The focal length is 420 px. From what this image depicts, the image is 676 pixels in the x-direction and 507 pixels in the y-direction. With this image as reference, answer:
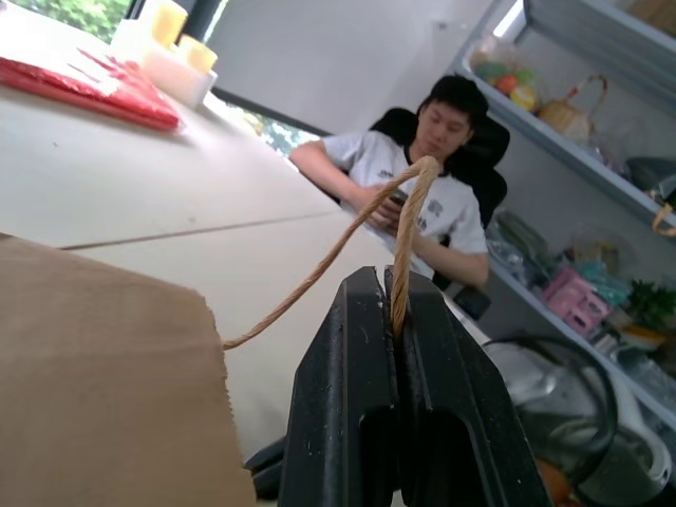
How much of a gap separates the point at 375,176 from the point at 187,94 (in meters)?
0.63

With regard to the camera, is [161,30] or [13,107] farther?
[161,30]

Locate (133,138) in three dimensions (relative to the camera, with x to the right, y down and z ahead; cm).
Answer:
(-23.9, -13.4, 48.1)

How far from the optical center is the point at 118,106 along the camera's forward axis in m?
0.47

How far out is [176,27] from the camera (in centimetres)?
65.2

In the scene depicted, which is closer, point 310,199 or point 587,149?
point 310,199

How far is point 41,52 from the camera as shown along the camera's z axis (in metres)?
0.43

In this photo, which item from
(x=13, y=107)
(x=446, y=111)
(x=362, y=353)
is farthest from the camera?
(x=446, y=111)

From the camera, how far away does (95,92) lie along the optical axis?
0.44m

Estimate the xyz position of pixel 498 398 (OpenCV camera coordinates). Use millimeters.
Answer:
(24, 22, 62)

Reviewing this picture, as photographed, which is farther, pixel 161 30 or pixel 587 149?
pixel 587 149

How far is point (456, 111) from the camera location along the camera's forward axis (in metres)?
1.04

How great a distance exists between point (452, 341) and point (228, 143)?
26.58 inches

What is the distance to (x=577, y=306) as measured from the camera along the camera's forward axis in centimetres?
133.0

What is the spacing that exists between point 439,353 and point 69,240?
30.3cm

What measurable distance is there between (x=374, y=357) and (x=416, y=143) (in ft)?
3.84

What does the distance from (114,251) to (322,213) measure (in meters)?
0.40

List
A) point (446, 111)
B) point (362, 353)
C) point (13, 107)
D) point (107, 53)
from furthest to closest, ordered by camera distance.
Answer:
point (446, 111) → point (107, 53) → point (13, 107) → point (362, 353)

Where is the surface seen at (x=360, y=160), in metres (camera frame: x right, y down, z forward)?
(0.064, -0.274, 1.215)

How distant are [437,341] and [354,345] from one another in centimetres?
1.4

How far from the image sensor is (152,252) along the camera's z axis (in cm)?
33.1

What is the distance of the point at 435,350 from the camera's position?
2.53 inches

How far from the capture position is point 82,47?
20.09 inches
